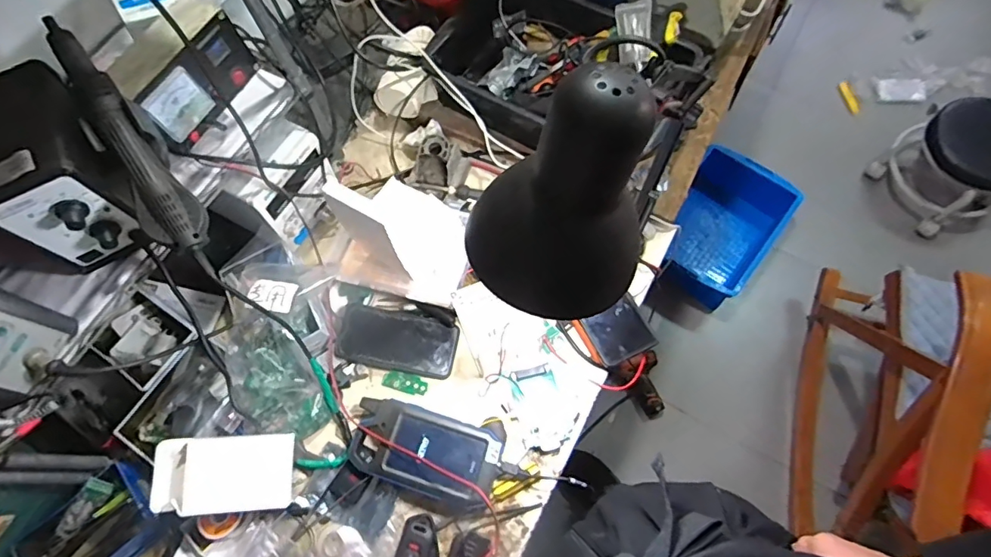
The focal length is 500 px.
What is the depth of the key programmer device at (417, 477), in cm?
62.0
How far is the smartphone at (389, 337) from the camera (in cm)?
68.7
